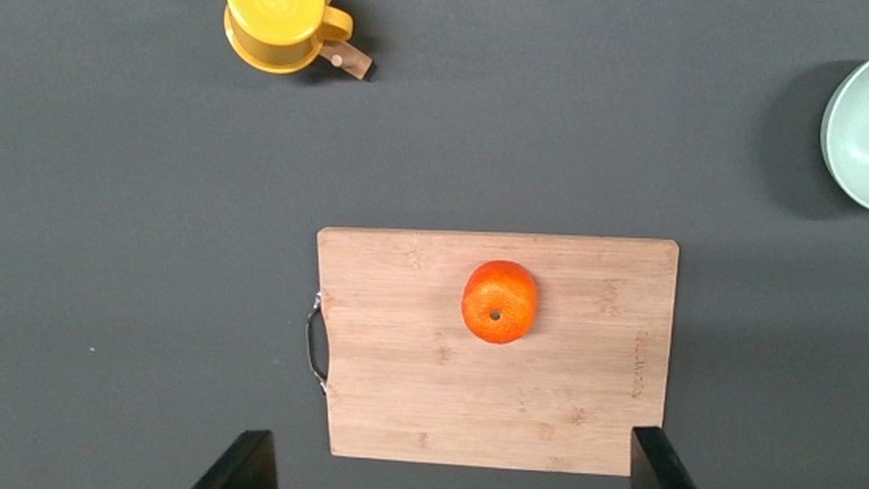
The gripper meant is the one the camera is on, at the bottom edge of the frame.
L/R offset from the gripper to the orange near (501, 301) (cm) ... 1.6 to the right
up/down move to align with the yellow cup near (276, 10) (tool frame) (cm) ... 20.1 up
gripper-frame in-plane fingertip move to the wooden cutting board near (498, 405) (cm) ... 1.3 to the right, 13.7 down
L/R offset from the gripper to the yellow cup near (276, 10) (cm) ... 14.6 to the left
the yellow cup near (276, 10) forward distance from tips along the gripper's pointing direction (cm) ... 28.6
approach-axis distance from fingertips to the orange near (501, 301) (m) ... 0.342
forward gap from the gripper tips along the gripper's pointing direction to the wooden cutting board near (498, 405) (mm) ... 417
